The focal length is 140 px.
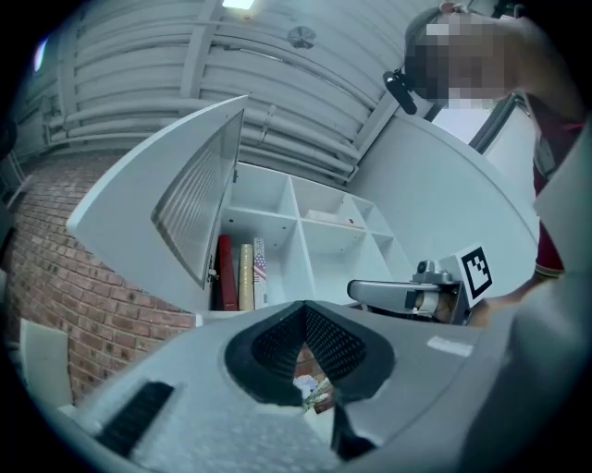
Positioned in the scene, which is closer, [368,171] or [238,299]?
[238,299]

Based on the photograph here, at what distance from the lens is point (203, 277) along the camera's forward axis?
23.6 centimetres

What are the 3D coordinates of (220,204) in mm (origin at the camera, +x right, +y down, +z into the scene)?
(-220, -87, 361)

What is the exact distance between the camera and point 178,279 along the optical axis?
12.9cm

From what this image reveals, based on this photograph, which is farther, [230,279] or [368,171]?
[368,171]

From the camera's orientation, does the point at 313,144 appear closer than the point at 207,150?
No

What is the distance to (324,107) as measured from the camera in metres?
1.14

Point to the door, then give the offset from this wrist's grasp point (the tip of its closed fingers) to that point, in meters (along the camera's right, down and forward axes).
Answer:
[199,199], offset (-0.166, -0.111, 0.082)

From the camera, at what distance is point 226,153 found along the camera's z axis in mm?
321

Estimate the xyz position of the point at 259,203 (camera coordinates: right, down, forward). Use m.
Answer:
(-0.233, -0.189, 0.810)

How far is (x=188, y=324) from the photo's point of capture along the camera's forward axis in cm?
40.3

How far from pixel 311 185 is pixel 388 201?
0.90 metres

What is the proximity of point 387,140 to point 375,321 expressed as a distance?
1799mm

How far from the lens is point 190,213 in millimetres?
164

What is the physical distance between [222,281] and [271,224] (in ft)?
0.87

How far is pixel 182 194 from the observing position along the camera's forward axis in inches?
5.23

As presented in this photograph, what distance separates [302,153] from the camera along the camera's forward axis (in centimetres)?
117.2

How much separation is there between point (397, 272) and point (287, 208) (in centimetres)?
77.2
